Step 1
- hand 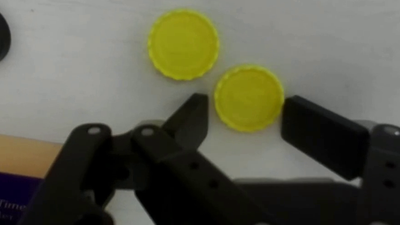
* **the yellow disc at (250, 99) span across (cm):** 3.2
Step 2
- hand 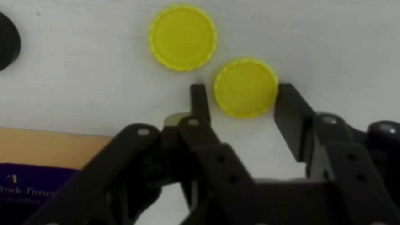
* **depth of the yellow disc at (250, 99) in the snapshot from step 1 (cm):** 15.1
